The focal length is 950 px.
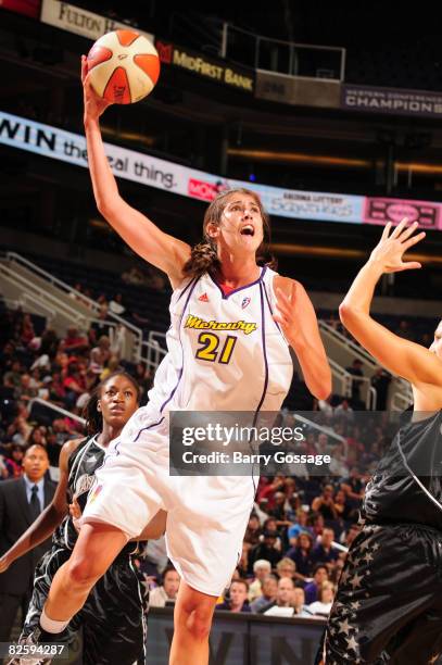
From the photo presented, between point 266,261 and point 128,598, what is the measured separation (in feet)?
6.66

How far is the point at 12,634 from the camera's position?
7.57 metres

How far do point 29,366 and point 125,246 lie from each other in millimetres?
8483

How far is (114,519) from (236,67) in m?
20.1

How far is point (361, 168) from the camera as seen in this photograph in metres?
27.2

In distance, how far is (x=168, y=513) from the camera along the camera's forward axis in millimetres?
4086

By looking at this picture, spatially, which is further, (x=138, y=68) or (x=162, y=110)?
(x=162, y=110)

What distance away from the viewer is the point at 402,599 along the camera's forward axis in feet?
12.6

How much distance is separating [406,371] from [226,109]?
2115 cm

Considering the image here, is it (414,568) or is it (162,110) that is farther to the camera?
(162,110)

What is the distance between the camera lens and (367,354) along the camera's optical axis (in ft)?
72.5

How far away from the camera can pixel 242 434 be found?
4.15 metres

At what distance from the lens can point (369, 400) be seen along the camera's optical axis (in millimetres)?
19641

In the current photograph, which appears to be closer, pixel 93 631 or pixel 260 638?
pixel 93 631

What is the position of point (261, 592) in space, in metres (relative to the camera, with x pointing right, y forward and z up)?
(0.40, 9.41, -2.58)

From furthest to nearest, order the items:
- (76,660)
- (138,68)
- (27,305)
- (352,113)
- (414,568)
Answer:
(352,113) > (27,305) > (76,660) > (138,68) > (414,568)

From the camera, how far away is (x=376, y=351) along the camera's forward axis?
12.7 feet

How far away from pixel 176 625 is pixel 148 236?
1714mm

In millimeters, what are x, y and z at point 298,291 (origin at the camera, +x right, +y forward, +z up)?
(335, 4117, 177)

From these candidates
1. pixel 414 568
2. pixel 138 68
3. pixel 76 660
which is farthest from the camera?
pixel 76 660

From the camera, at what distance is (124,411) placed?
17.5ft

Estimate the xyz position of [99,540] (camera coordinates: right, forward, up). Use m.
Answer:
(-0.50, 3.89, -0.85)

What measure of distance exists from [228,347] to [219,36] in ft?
69.1
